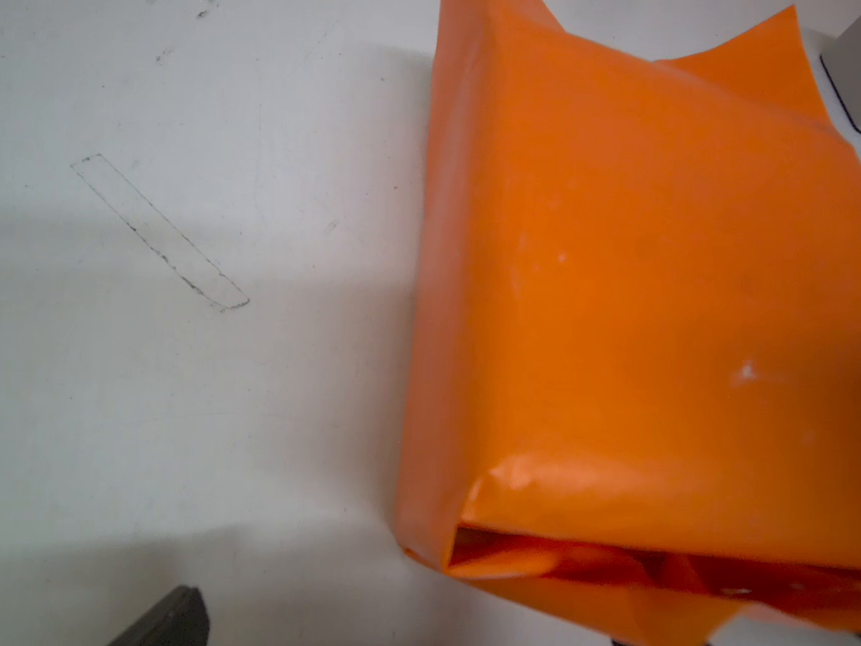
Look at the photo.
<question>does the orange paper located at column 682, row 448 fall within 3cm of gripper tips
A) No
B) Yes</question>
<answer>A</answer>
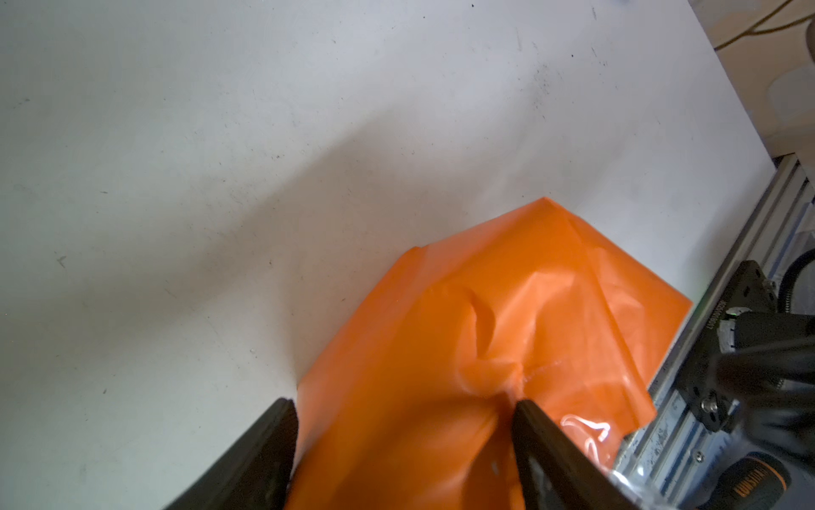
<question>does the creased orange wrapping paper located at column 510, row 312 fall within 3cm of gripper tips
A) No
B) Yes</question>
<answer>A</answer>
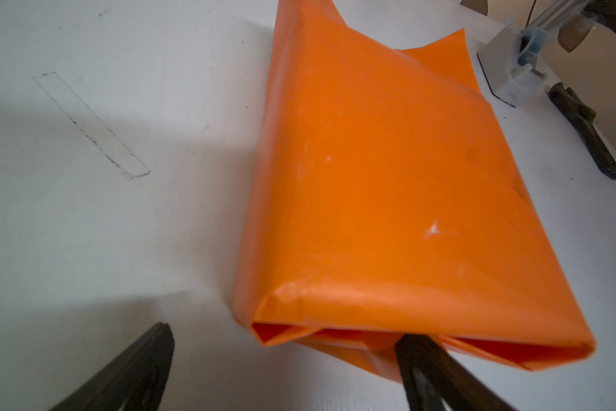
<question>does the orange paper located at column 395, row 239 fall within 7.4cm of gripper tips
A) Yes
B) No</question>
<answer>A</answer>
